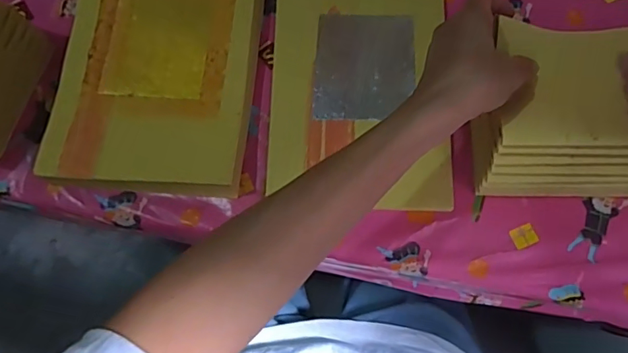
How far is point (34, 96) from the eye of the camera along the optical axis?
1.547 feet

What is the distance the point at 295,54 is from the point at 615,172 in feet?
0.941

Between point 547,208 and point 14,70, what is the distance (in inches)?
18.68

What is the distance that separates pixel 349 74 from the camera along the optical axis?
0.448 meters

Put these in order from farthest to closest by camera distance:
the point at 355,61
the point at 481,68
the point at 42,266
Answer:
the point at 42,266, the point at 355,61, the point at 481,68

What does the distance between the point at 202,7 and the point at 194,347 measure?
30.9cm

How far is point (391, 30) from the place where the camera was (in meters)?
0.452

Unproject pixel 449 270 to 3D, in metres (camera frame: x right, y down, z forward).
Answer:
(0.115, 0.079, 0.413)

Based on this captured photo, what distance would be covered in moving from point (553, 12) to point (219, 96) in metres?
0.325

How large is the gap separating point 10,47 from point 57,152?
0.100 meters

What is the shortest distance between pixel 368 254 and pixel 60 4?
1.232 feet

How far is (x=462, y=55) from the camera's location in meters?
0.307

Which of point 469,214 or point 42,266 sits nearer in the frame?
point 469,214

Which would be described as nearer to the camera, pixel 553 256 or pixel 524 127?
pixel 524 127

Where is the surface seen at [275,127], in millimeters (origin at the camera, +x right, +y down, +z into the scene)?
(-33, -44, 442)

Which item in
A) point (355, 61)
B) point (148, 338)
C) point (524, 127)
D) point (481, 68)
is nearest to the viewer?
point (148, 338)

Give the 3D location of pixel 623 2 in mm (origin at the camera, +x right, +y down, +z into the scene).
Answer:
(298, -167, 438)

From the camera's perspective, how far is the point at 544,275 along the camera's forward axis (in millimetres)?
403

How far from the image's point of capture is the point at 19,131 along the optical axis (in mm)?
467

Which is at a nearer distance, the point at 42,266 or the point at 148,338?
the point at 148,338

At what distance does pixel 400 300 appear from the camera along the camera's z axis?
557mm

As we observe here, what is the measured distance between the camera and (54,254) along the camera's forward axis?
1.210m

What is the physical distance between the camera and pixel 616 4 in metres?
0.439
